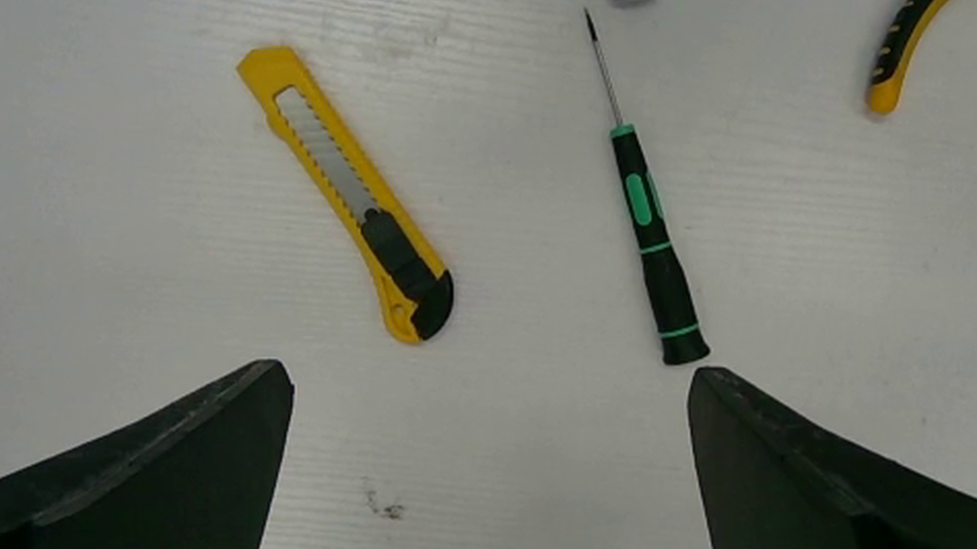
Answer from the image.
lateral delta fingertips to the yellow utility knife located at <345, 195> 62 millimetres left
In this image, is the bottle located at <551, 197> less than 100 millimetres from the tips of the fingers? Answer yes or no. no bottle in this image
